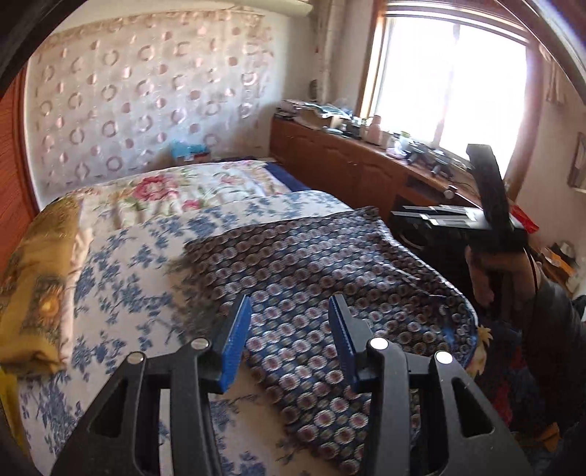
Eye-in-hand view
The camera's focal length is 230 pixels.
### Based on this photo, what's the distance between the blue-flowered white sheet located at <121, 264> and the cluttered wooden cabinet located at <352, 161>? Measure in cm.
~151.4 cm

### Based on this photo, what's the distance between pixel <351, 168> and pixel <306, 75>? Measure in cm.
~134.2 cm

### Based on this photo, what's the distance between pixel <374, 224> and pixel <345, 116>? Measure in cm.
~164.5 cm

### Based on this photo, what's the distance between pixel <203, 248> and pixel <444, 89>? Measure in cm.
~188.5 cm

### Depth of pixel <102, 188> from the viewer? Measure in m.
~0.925 m

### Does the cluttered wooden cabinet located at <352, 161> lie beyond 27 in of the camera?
yes

